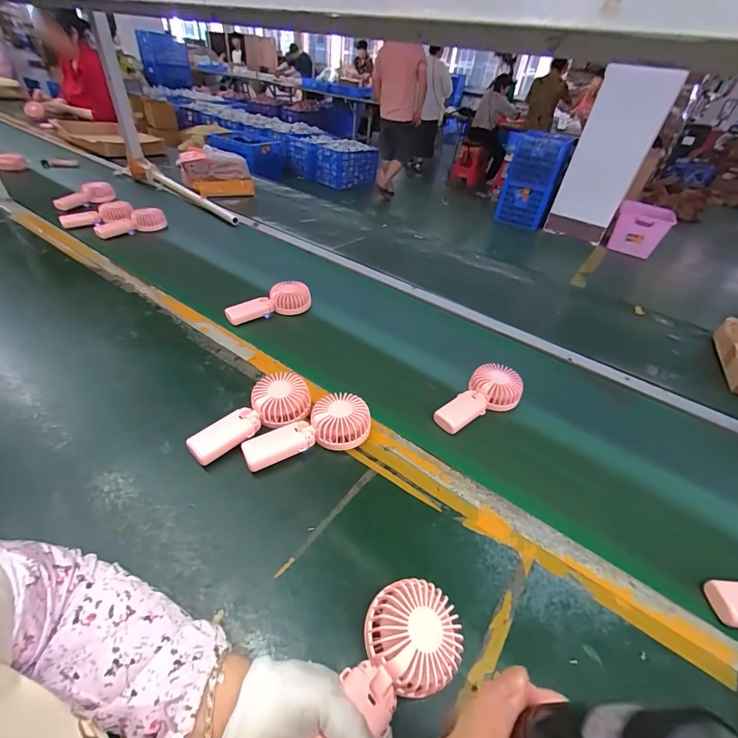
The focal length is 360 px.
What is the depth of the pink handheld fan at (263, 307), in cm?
79.4
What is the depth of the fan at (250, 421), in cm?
53.4
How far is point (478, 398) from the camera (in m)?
0.603
